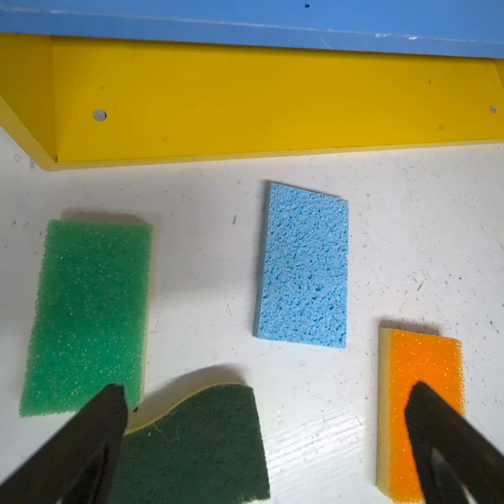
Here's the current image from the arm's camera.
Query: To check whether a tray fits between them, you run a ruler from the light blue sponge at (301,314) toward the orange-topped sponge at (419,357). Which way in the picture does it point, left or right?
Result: Right.
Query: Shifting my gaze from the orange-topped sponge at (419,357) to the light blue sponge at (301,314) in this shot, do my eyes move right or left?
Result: Left.
